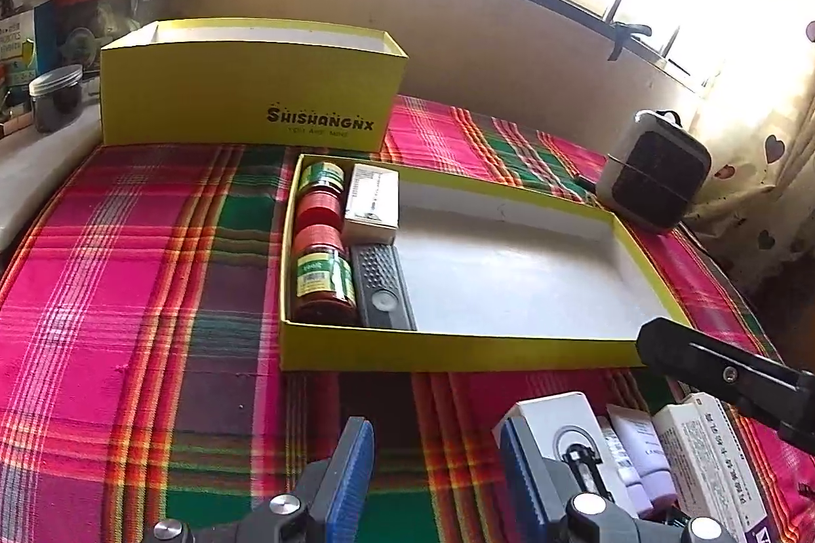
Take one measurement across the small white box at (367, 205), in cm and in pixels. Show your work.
Physical size ≈ 3.1 cm
Edge pixels: (346, 203), (398, 209)
Size in pixels = √((398 - 346)² + (209 - 203)²) = 52 px
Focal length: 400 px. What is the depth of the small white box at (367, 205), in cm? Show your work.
Distance from the camera = focal length · physical size / size in pixels = 400 · 3.1 / 52 = 23.8 cm
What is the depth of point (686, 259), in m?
0.442
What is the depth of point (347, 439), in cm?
10.4
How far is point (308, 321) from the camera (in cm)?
17.5
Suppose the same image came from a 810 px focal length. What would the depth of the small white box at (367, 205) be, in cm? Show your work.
Distance from the camera = focal length · physical size / size in pixels = 810 · 3.1 / 52 = 48.3 cm
